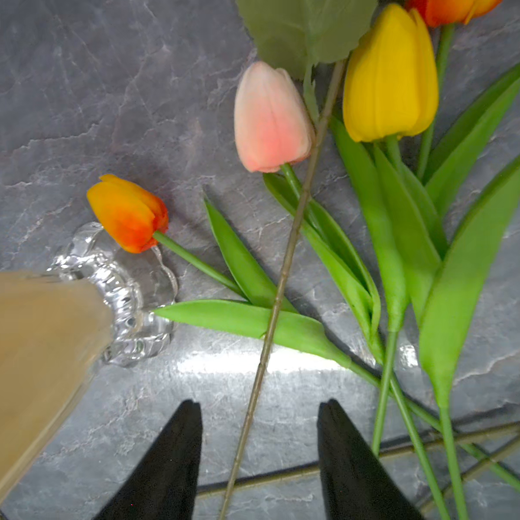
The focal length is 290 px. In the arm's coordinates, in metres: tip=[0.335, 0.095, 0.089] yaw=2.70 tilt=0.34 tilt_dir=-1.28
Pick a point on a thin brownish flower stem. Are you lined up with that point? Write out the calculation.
Thin brownish flower stem: pixel (282, 288)
Spot straight below the gripper: (286, 327)
Offset right in the image ~ -0.001 m
Offset up in the image ~ 0.024 m
Image right, in the arm's axes = (cos(yaw), sin(yaw)) = (cos(2.70), sin(2.70)) = (-0.904, 0.427)
Image up, in the arm's axes = (-sin(yaw), cos(yaw)) = (-0.427, -0.904)
Move = offset right * image right + offset up * image up = -0.001 * (-0.904, 0.427) + 0.024 * (-0.427, -0.904) = (-0.009, -0.022) m
Target = tip + move = (0.335, 0.095) + (-0.009, -0.022) = (0.326, 0.073) m
Distance to move = sqrt((-0.009)**2 + (-0.022)**2) = 0.024 m
Lined up (within 0.02 m)? 0.024 >= 0.02, so no
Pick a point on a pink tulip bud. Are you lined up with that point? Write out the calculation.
Pink tulip bud: pixel (269, 121)
Spot straight below the gripper: (286, 327)
Offset right in the image ~ -0.009 m
Offset up in the image ~ 0.095 m
Image right, in the arm's axes = (cos(yaw), sin(yaw)) = (cos(2.70), sin(2.70)) = (-0.904, 0.427)
Image up, in the arm's axes = (-sin(yaw), cos(yaw)) = (-0.427, -0.904)
Move = offset right * image right + offset up * image up = -0.009 * (-0.904, 0.427) + 0.095 * (-0.427, -0.904) = (-0.032, -0.090) m
Target = tip + move = (0.335, 0.095) + (-0.032, -0.090) = (0.303, 0.005) m
Distance to move = sqrt((-0.032)**2 + (-0.090)**2) = 0.096 m
Lined up (within 0.02 m)? 0.096 >= 0.02, so no
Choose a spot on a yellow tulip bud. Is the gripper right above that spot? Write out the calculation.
Yellow tulip bud: pixel (391, 76)
Spot straight below the gripper: (286, 327)
Offset right in the image ~ 0.038 m
Offset up in the image ~ 0.107 m
Image right, in the arm's axes = (cos(yaw), sin(yaw)) = (cos(2.70), sin(2.70)) = (-0.904, 0.427)
Image up, in the arm's axes = (-sin(yaw), cos(yaw)) = (-0.427, -0.904)
Move = offset right * image right + offset up * image up = 0.038 * (-0.904, 0.427) + 0.107 * (-0.427, -0.904) = (-0.080, -0.081) m
Target = tip + move = (0.335, 0.095) + (-0.080, -0.081) = (0.255, 0.014) m
Distance to move = sqrt((-0.080)**2 + (-0.081)**2) = 0.114 m
Lined up (within 0.02 m)? 0.114 >= 0.02, so no
